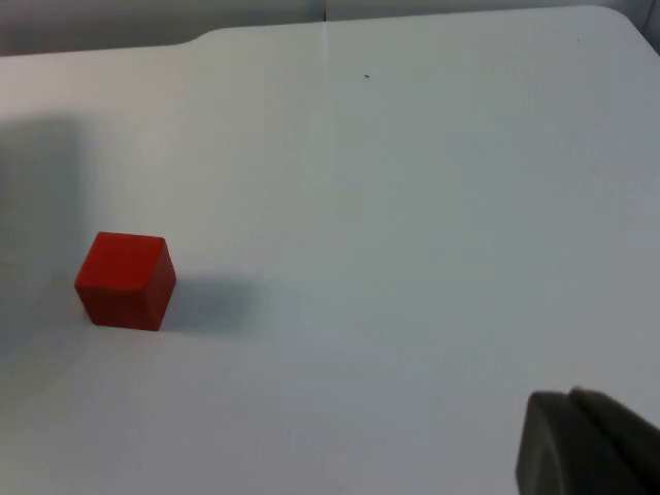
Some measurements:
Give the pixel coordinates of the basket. Basket not found.
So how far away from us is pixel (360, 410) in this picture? ~41.3 cm.
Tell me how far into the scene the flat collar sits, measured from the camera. Flat collar not found.
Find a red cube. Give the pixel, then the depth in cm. (125, 282), 42.0 cm
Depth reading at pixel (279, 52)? ~69.7 cm.
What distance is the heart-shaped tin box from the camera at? Not visible.
